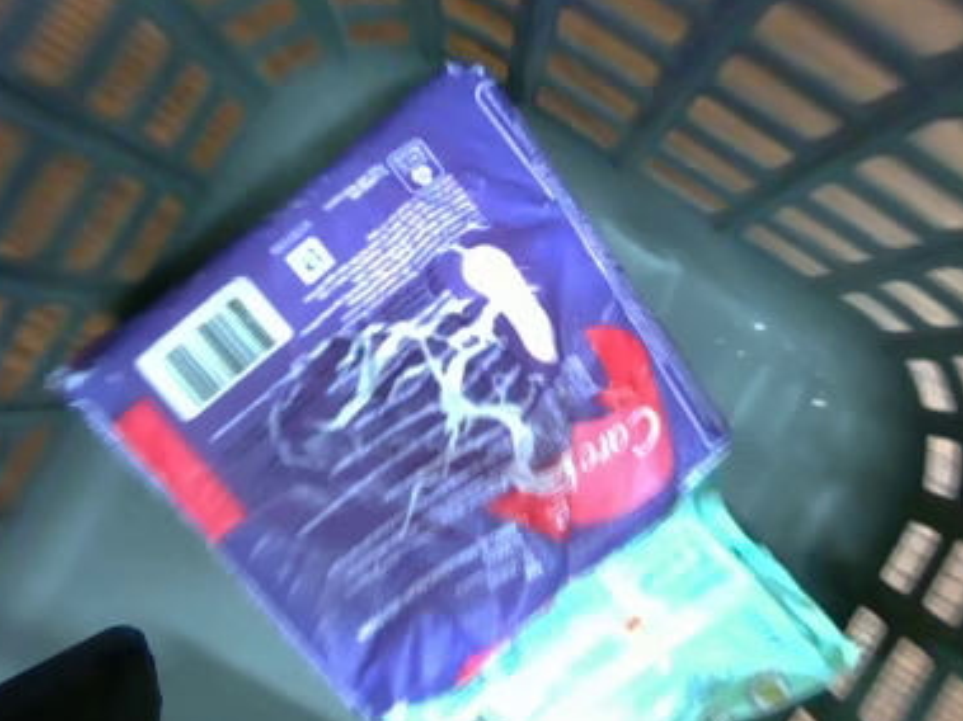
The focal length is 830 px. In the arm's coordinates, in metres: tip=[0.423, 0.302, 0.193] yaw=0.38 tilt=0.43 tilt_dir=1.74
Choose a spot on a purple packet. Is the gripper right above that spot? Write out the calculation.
Purple packet: pixel (405, 402)
Spot straight below the gripper: (530, 508)
Error right in the image ≈ -0.030 m
Error up in the image ≈ 0.025 m
Image right, in the arm's axes = (cos(yaw), sin(yaw)) = (cos(0.38), sin(0.38)) = (0.929, 0.371)
Image up, in the arm's axes = (-sin(yaw), cos(yaw)) = (-0.371, 0.929)
Move = error right × image right + error up × image up = -0.030 × (0.929, 0.371) + 0.025 × (-0.371, 0.929) = (-0.037, 0.012) m
New position = tip + move = (0.423, 0.302) + (-0.037, 0.012) = (0.386, 0.314) m
Distance to move = √((-0.037)² + 0.012²) = 0.039 m
Lined up (within 0.02 m)? 0.039 ≥ 0.02, so no
